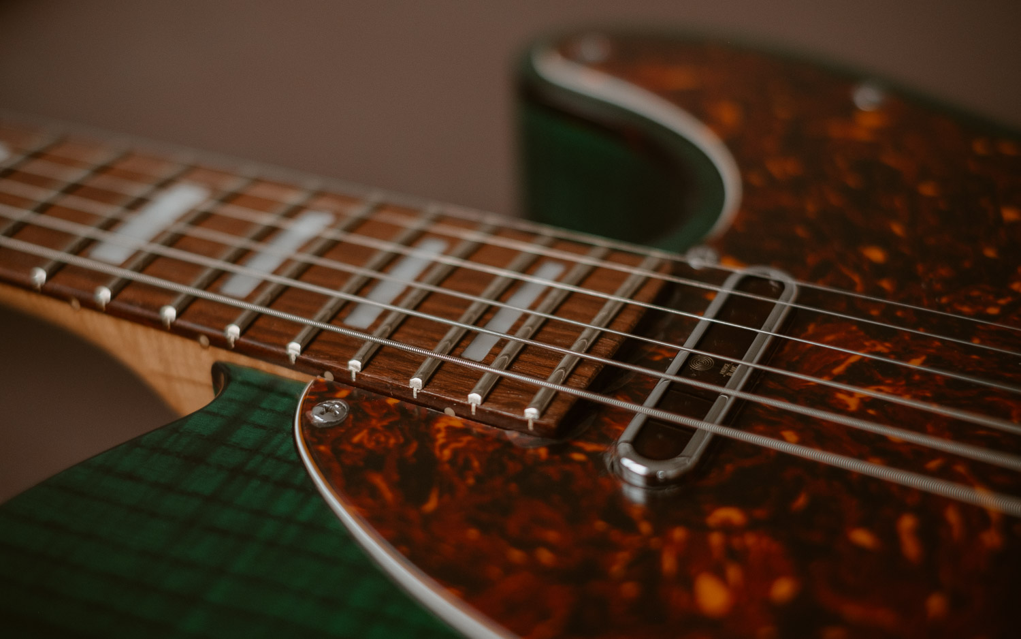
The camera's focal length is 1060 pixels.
<question>Please work out how wide the metal fret @ (588, 340) is. (in cm) Just the number.</question>
<answer>0.3</answer>
<question>I'd like to know the width of the white block inlay @ (150, 221). (in cm) Just the number.</question>
<answer>0.8</answer>
<question>The metal fret @ (588, 340) — depth? (in cm) Just the number.</question>
<answer>23.2</answer>
<question>Estimate how far from the lens the white block inlay @ (150, 221) is. (in cm) Just the number.</question>
<answer>27.4</answer>
